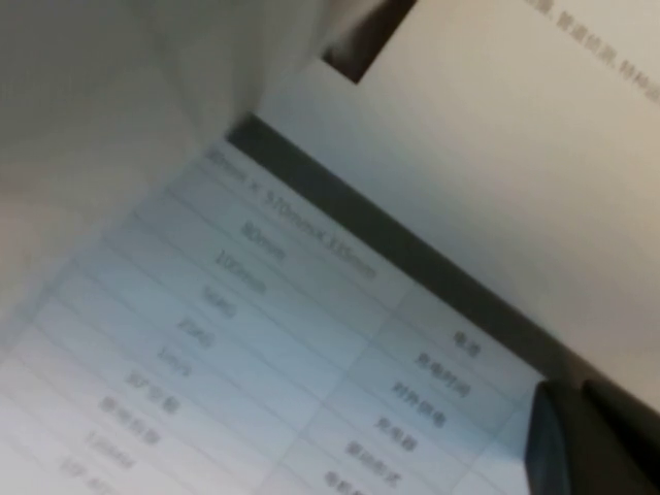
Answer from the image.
Can you tell how far the spot at pixel column 371, row 318 is from the camera?
A: 12.5 centimeters
B: 22.2 centimeters
A
Can you tell how far the spot at pixel column 484, row 465 is from the camera?
A: 46.3 centimeters
B: 23.9 centimeters
C: 12.3 centimeters
D: 6.4 centimeters
C
Can you tell how far the spot at pixel column 98, row 273 is from the camera?
A: 88.5 centimeters
B: 46.6 centimeters
C: 24.5 centimeters
D: 12.9 centimeters
D
Can you tell how far the spot at pixel column 333, row 419 is from the camera?
A: 4.5 centimeters
B: 7.5 centimeters
C: 12.6 centimeters
C
Can you tell how far the spot at pixel column 231, row 136 is from the camera?
A: 20.3 centimeters
B: 8.0 centimeters
C: 5.0 centimeters
D: 12.7 centimeters
D
